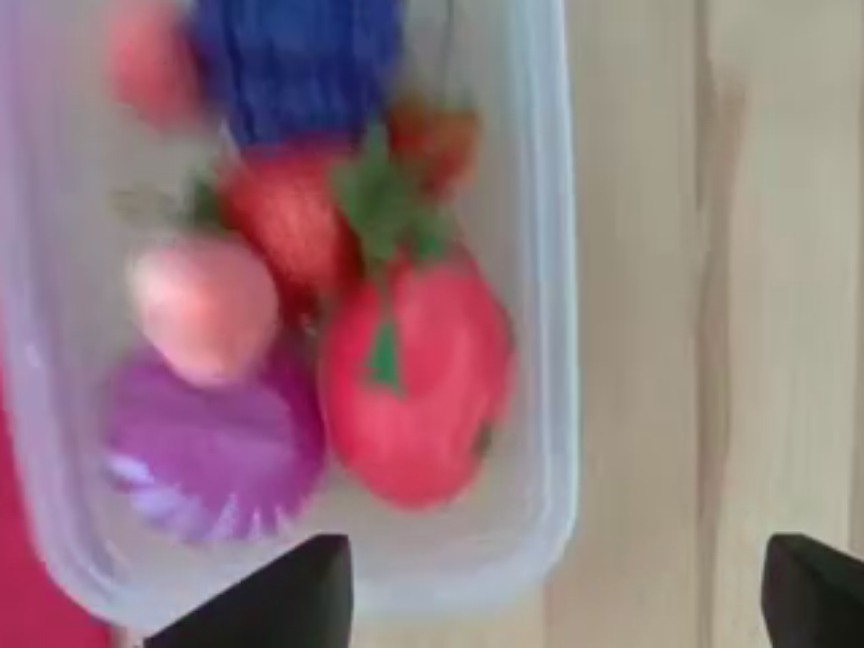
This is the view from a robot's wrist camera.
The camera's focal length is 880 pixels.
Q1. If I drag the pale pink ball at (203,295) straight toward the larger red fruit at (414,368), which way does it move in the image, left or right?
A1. right

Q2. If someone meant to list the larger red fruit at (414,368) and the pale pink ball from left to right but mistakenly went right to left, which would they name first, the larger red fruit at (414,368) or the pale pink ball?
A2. the larger red fruit

